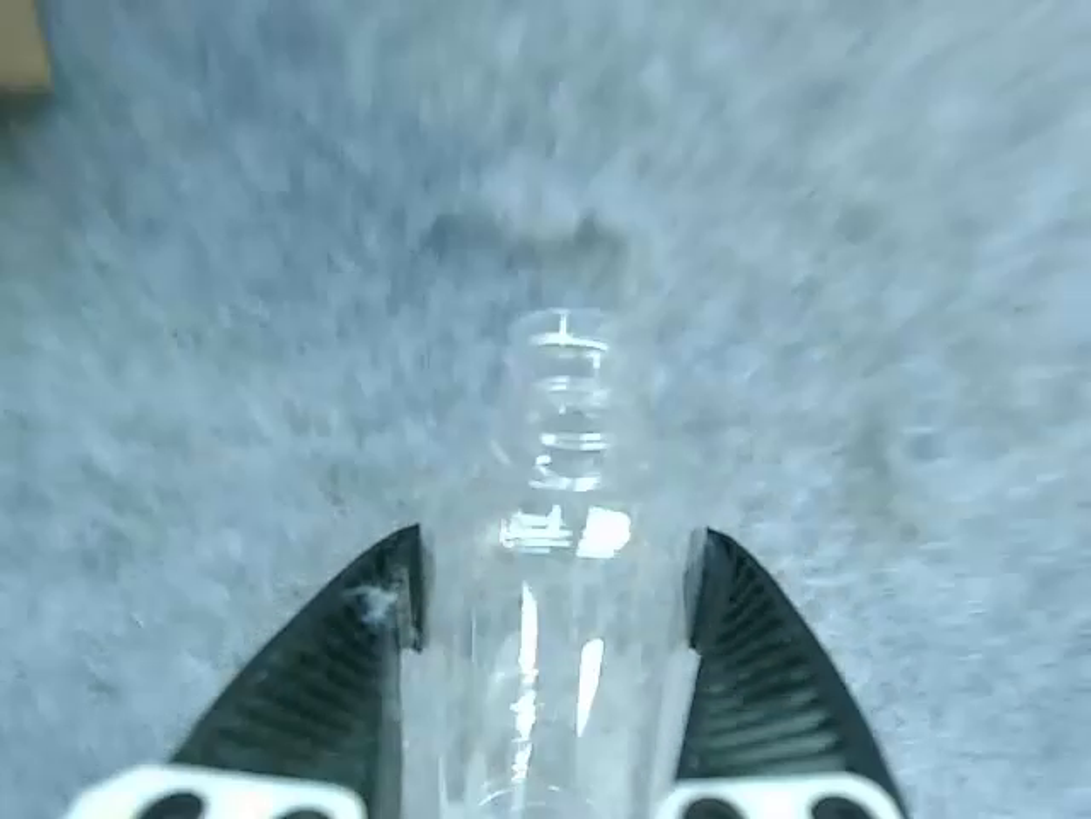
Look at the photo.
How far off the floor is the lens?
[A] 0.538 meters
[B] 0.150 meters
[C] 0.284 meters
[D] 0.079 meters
B

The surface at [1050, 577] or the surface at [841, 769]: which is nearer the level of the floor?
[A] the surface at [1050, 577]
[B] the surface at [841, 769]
A

